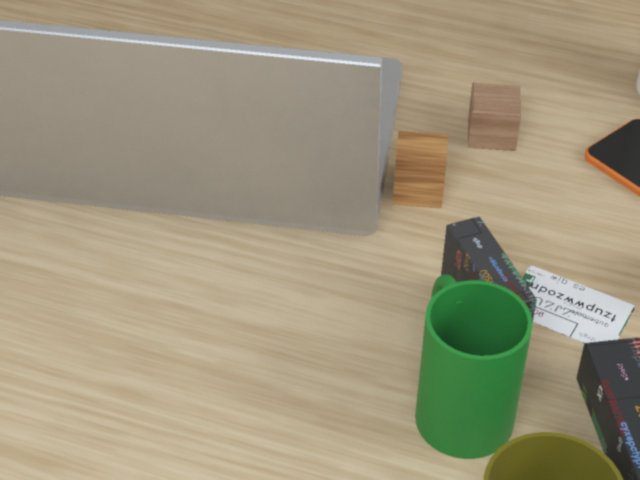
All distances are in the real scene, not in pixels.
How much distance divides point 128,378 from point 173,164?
0.168 meters

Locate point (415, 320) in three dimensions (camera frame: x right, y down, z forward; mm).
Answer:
(71, 60, 1003)

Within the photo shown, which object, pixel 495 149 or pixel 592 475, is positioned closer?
pixel 592 475

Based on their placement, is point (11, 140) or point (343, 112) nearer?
point (343, 112)

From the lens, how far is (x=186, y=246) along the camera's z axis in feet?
3.462

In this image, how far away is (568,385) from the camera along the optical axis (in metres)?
0.960

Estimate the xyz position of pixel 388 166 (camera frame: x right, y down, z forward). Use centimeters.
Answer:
(5.7, -6.1, 112.7)

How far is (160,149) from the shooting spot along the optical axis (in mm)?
1004

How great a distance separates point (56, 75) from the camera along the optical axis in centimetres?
94.5

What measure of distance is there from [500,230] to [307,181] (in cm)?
16.9

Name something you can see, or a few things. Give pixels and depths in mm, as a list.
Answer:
- card (576, 308): 1013 mm
- mug (464, 384): 860 mm

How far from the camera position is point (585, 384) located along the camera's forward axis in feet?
3.096

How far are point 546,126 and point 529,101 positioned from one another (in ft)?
0.119

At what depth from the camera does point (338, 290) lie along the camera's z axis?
3.359 ft

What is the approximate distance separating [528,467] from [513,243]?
261 millimetres

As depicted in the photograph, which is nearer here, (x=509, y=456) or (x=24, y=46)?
(x=509, y=456)

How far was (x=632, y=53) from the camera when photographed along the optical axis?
4.090ft

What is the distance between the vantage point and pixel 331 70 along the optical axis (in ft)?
2.944
